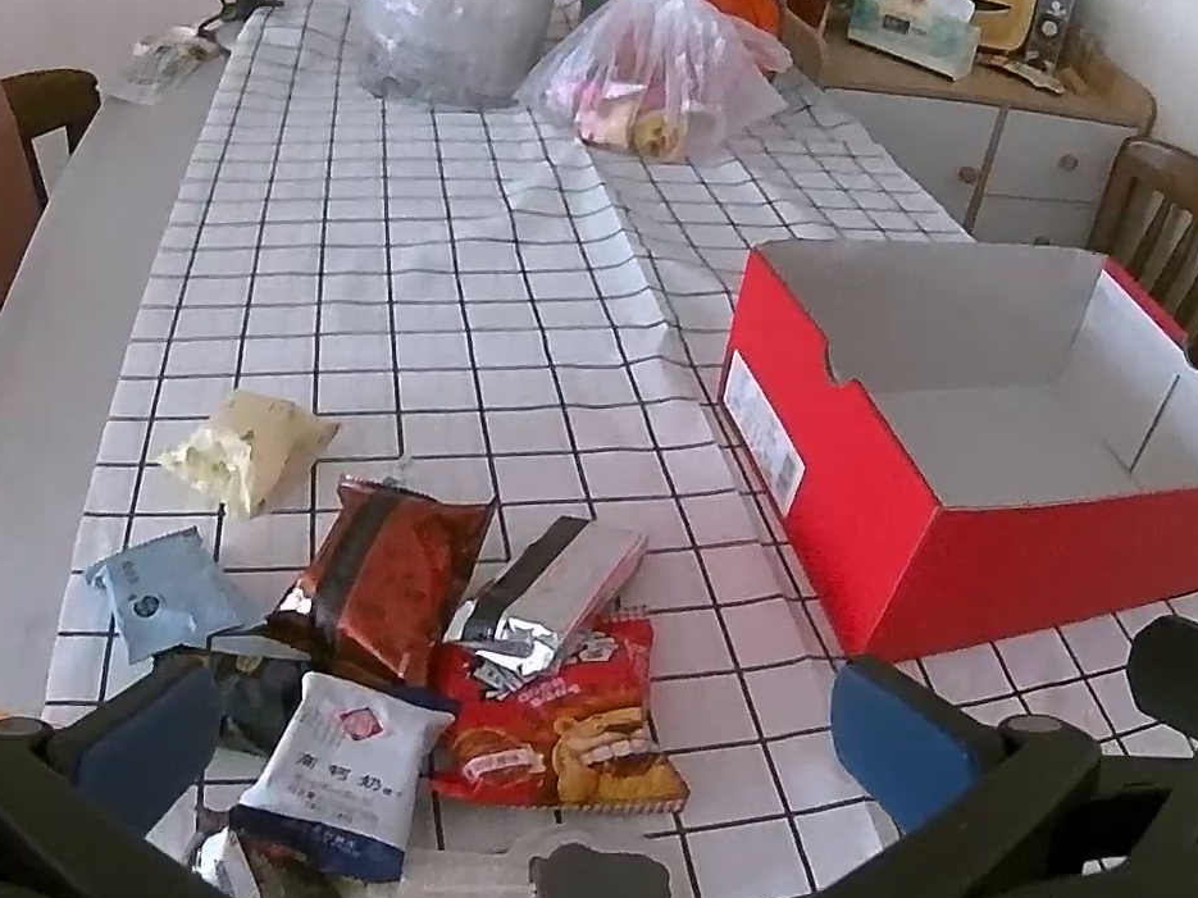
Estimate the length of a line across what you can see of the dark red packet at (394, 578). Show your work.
True span: about 6.1 cm
Edges: (320, 548), (456, 604)
Apparent span = sqrt((456 - 320)^2 + (604 - 548)^2) = 147 px
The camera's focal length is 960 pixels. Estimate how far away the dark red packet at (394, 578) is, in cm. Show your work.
Depth = focal length * true span / apparent span = 960 * 6.1 / 147 = 39.8 cm
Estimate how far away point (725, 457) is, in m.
0.531
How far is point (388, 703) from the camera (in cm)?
35.3
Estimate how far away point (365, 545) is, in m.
0.393
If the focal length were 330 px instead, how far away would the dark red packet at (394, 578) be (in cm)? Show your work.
Depth = focal length * true span / apparent span = 330 * 6.1 / 147 = 13.7 cm
